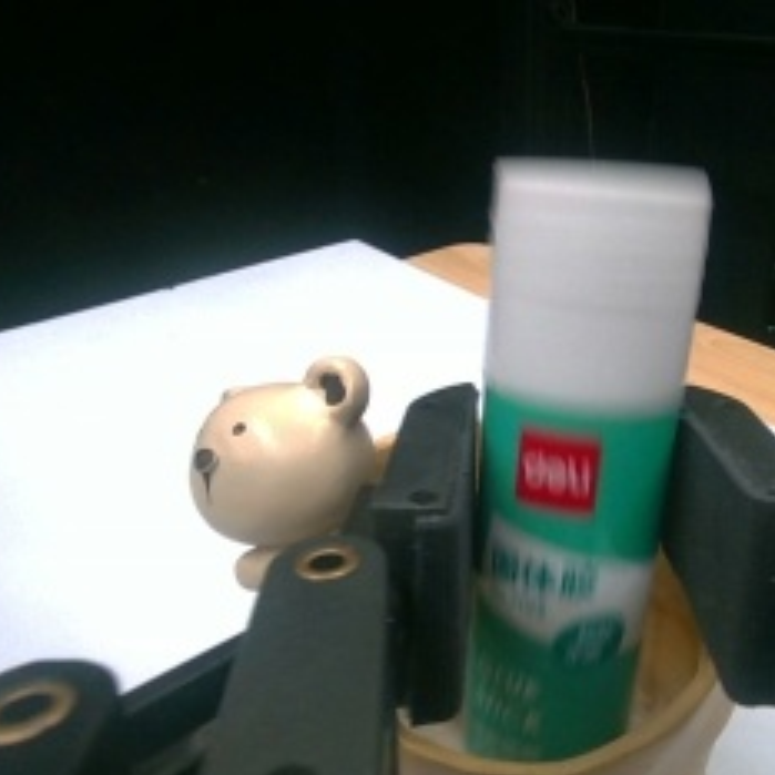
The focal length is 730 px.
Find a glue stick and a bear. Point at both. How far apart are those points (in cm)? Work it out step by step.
Glue stick: pixel (597, 224), depth ≈ 7.7 cm
Bear: pixel (281, 467), depth ≈ 9.9 cm
Gap in the image plane ≈ 4.9 cm
Depth gap = 9.9 - 7.7 = 2.2 cm
Distance = sqrt(gap in the image plane^2 + depth gap^2) = sqrt(4.9^2 + 2.2^2) = 5.4 cm
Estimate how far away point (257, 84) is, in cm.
103.5
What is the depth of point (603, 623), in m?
0.09
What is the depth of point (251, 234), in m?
1.10
